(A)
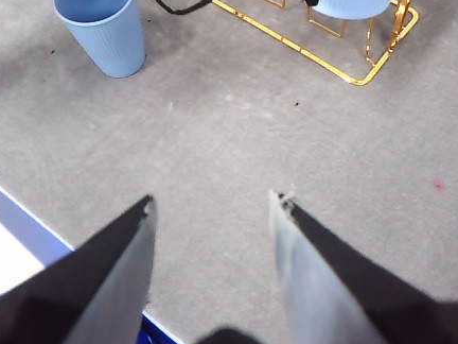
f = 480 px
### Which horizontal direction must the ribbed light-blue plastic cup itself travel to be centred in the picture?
right

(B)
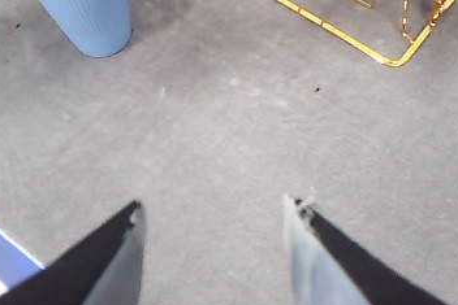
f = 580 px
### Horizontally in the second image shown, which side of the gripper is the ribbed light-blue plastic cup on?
left

